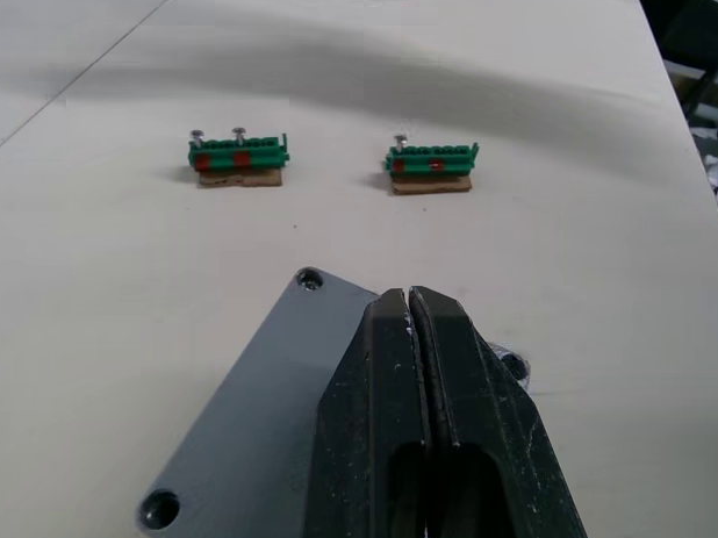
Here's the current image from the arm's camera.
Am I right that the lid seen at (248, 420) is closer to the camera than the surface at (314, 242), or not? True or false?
True.
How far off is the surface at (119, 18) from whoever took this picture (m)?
The camera is 0.335 m from the surface at (119, 18).
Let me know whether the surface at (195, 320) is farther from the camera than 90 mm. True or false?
True.
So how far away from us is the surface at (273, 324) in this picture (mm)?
128 mm, roughly.
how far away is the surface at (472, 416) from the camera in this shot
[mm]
The surface at (472, 416) sits about 60 mm away.
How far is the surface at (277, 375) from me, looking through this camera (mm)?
Somewhere near 118 mm.
